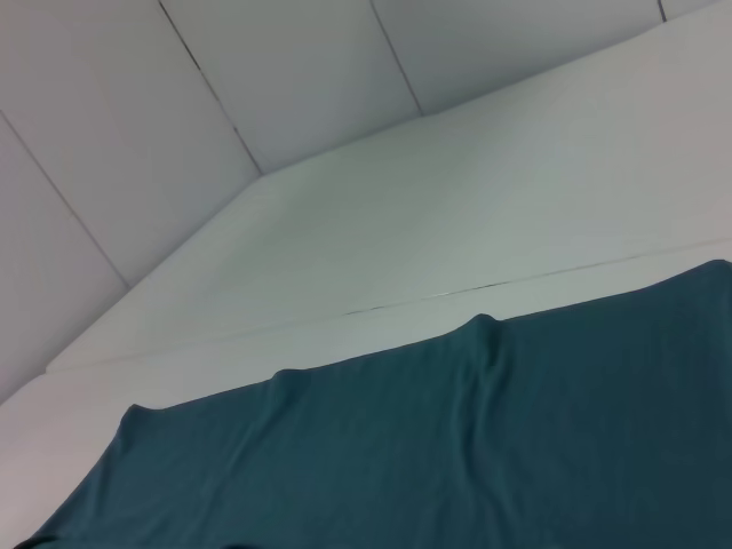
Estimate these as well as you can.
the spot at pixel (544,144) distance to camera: 787mm.
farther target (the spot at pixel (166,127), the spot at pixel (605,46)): The spot at pixel (166,127).
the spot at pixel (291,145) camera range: 1317mm.
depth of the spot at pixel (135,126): 1174mm.
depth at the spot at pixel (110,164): 1131mm.
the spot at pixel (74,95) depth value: 1093mm.
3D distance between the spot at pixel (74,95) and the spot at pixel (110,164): 115mm.
